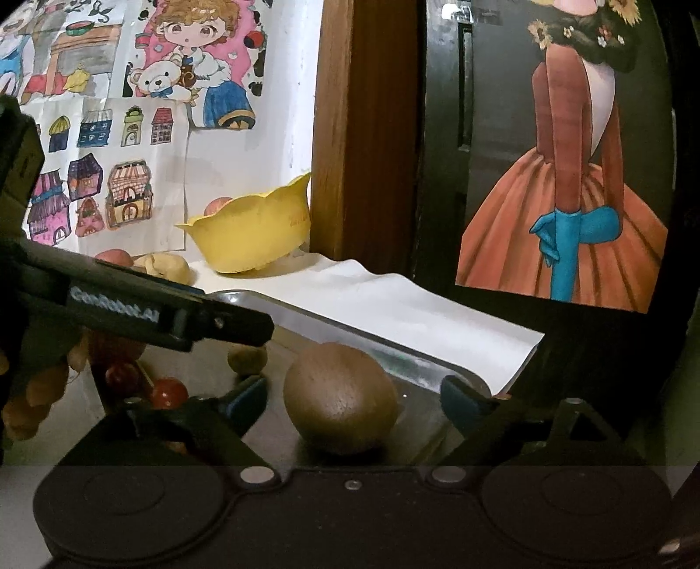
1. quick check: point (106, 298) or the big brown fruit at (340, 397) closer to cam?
point (106, 298)
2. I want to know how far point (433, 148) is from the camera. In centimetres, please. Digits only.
63.7
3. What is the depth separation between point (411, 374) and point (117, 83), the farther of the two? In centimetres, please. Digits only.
9.3
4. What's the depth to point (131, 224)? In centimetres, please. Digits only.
41.1
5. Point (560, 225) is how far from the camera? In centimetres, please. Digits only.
62.5
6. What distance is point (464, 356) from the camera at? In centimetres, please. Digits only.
27.4
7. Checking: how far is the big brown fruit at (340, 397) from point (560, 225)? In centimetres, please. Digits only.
72.2
